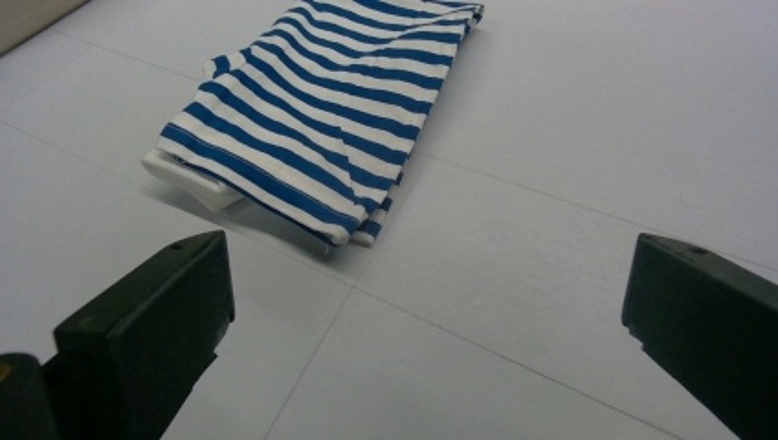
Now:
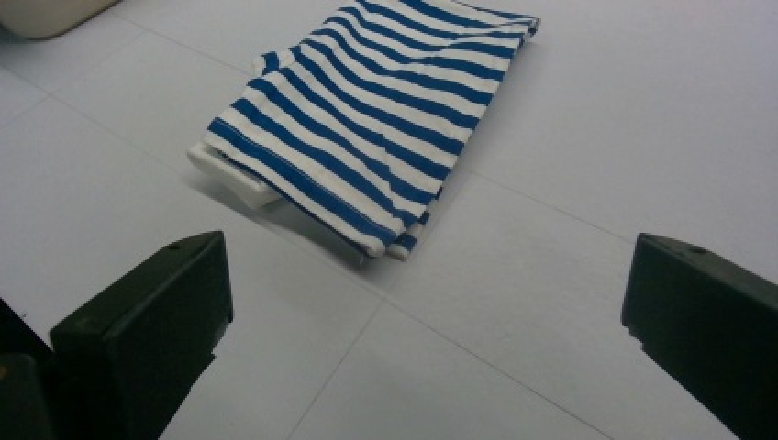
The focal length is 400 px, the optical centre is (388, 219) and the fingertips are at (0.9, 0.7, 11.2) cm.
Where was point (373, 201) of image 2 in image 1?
[334, 191]
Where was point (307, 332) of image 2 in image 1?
[278, 326]
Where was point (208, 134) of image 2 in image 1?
[161, 140]
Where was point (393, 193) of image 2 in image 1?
[353, 182]
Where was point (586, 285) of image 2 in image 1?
[548, 252]
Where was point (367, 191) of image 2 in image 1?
[328, 182]
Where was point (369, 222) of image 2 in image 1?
[331, 211]
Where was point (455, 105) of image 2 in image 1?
[408, 92]
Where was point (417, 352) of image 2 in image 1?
[390, 334]
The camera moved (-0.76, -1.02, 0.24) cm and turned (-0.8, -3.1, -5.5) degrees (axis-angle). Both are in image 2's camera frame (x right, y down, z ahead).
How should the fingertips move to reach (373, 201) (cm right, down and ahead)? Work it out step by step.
Same point in image 1: (334, 191)
Lens distortion: small
Corrected for the turn = (334, 191) rotated by (0.8, 3.1, 5.5) degrees = (359, 182)
Disparity in y = 182 - 201 = -19 px
Pixels from centre = 182 - 219 = -37 px
Depth = (focal length * move down - pixels from centre * move ahead) / disparity = (400 * (-1.02) - (-37) * 0.24) / (-19) = (-408 - (-8.88)) / (-19) = -399.12 / (-19) = 21.0 cm
Right of the camera = (x - centre x) * depth / focal length = (373 - 388) * 21.0 / 400 = -0.8 cm
Down from the camera = (y - centre y) * depth / focal length = (201 - 219) * 21.0 / 400 = -0.9 cm
From the fingertips = (right, down, depth) - fingertips = (-0.8, -0.9, 21.0) - (0.9, 0.7, 11.2) = (-1.7, -1.6, 9.8) cm
Would closing now pinch that exact spot? no
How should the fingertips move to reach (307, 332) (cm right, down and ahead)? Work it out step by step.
Same point in image 1: (278, 326)
Lens distortion: small
Corrected for the turn = (278, 326) rotated by (0.8, 3.1, 5.5) degrees = (292, 309)
Disparity in y = 309 - 332 = -23 px
Pixels from centre = 309 - 219 = 90 px
Depth = (focal length * move down - pixels from centre * move ahead) / disparity = (400 * (-1.02) - 90 * 0.24) / (-23) = (-408 - 21.6) / (-23) = -429.6 / (-23) = 18.7 cm
Right of the camera = (x - centre x) * depth / focal length = (307 - 388) * 18.7 / 400 = -3.8 cm
Down from the camera = (y - centre y) * depth / focal length = (332 - 219) * 18.7 / 400 = 5.3 cm
From the fingertips = (right, down, depth) - fingertips = (-3.8, 5.3, 18.7) - (0.9, 0.7, 11.2) = (-4.7, 4.6, 7.5) cm
Would closing now pinch that exact spot? no
